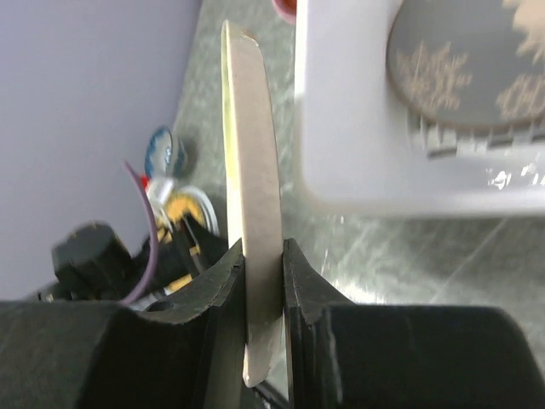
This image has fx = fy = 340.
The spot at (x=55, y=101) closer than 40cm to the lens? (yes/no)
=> no
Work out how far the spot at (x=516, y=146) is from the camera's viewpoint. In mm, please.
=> 291mm
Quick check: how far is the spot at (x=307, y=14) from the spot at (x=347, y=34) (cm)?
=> 7.1cm
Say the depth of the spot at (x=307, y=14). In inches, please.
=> 11.2in
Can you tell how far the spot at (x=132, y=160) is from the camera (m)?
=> 0.765m
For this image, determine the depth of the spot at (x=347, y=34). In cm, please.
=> 33.9cm
